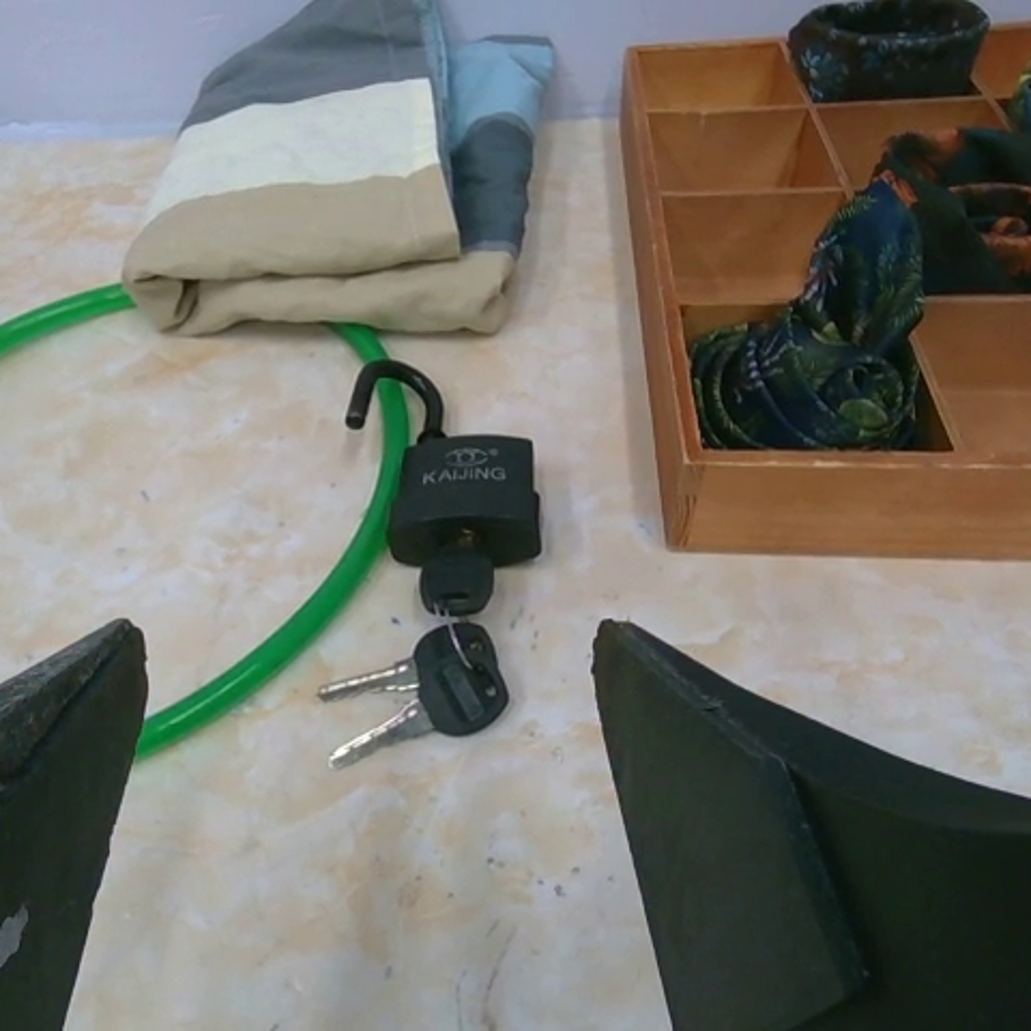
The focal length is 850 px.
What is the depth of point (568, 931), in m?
0.24
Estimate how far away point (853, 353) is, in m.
0.28
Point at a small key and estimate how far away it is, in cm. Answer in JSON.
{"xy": [452, 671], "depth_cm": 28.2}
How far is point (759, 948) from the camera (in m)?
0.09
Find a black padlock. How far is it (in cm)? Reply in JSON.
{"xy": [467, 505], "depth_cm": 30.7}
